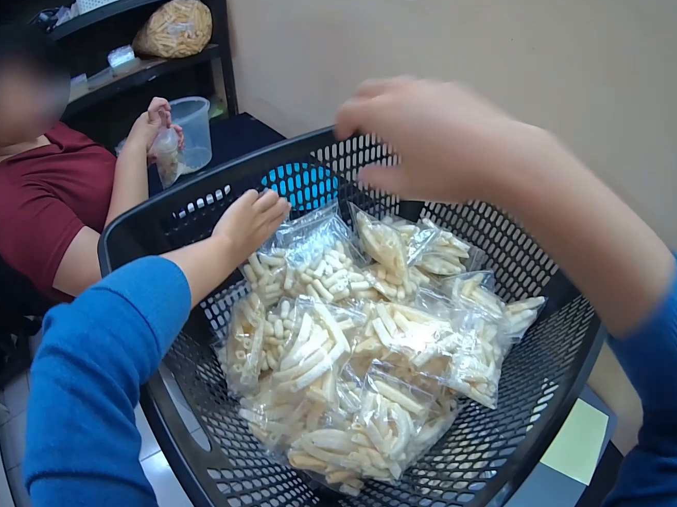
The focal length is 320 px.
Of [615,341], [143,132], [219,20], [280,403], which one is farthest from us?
[219,20]

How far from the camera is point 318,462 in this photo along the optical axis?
1.022 ft

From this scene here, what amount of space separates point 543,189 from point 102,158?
663mm

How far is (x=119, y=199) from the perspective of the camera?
1.342 feet

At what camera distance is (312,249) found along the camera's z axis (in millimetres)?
467

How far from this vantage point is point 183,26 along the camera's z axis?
791 mm

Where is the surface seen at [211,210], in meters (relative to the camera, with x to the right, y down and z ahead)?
(-0.157, -0.054, 0.370)

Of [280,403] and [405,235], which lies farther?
[405,235]

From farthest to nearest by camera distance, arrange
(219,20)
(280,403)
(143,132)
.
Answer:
1. (219,20)
2. (143,132)
3. (280,403)

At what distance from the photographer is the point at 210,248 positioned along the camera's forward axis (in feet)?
0.90

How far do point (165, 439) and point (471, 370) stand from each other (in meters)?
0.32

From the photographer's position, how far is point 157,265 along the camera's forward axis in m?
0.21

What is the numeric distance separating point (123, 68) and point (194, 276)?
1.20 metres

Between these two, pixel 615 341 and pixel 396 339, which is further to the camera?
pixel 396 339

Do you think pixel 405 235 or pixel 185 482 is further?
pixel 405 235

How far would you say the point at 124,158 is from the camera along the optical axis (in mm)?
416

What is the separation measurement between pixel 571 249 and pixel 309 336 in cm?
32.3

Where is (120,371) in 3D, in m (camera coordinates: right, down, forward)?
(-0.117, 0.063, 0.133)

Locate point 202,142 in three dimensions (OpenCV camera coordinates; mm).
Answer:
(-448, -372, 942)

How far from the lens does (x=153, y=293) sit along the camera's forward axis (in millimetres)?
185

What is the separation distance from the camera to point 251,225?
0.35 metres

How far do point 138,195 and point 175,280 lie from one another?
32.3 cm

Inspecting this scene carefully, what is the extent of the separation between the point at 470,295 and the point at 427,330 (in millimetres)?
148
